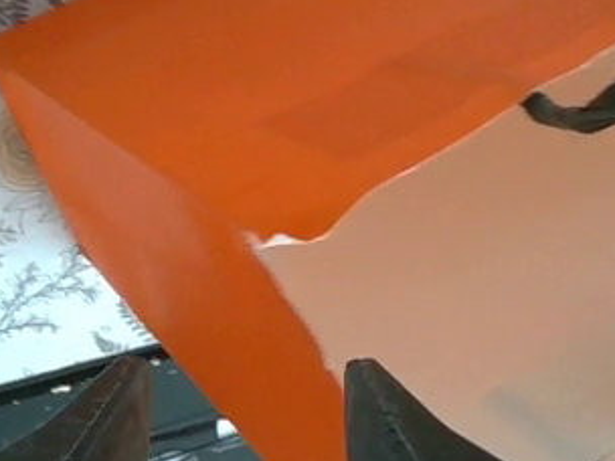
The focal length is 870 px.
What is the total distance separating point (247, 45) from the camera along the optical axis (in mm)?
239

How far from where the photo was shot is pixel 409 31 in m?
0.21

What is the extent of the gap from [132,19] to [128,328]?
0.603ft

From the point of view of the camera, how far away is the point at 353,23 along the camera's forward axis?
226 millimetres

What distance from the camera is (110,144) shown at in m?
0.22

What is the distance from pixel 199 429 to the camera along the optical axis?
0.48 meters

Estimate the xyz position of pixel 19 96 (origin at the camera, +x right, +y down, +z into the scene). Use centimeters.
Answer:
(-10.7, -5.0, 31.9)

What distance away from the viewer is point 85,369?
0.43m

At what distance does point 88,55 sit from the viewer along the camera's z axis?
0.29 meters

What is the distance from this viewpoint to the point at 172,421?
46.7cm

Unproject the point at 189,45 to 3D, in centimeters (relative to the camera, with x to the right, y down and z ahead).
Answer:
(-3.5, -5.5, 25.7)

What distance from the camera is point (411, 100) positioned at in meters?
0.18

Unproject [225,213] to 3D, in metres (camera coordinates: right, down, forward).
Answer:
(-0.015, -0.003, 0.162)
